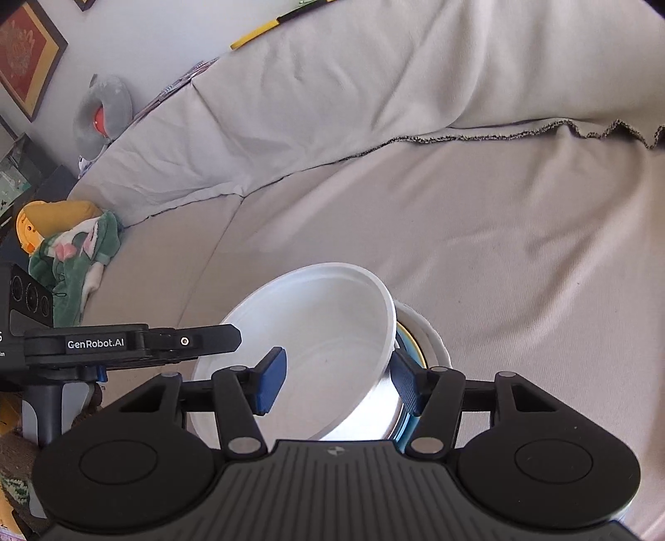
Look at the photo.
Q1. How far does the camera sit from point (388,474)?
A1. Maybe 4.7 cm.

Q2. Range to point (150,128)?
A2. 63.5 cm from the camera.

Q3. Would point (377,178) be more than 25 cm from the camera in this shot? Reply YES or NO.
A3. YES

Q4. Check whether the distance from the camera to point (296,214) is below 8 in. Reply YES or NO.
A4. NO

